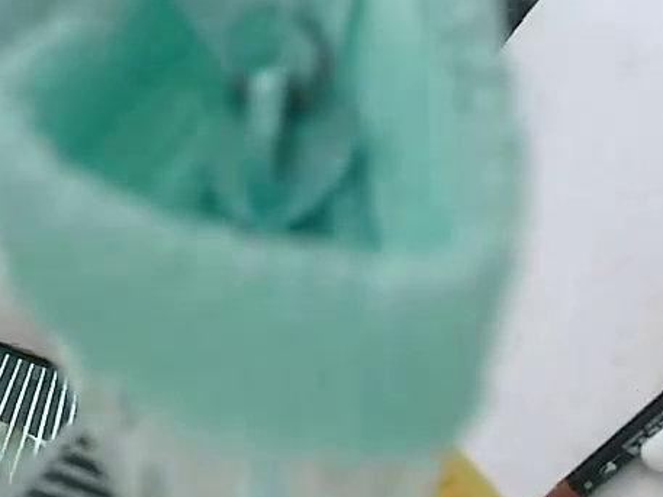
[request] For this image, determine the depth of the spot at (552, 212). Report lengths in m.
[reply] Looks like 0.365 meters.
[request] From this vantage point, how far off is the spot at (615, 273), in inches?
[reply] Somewhere near 12.2 inches.
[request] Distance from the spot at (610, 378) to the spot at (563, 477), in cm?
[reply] Just about 4.5 centimeters.
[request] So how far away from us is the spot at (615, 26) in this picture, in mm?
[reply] 409 millimeters or so.
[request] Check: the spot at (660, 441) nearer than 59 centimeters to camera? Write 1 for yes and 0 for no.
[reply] 1
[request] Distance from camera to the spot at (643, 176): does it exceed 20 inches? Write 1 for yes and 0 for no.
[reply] 0
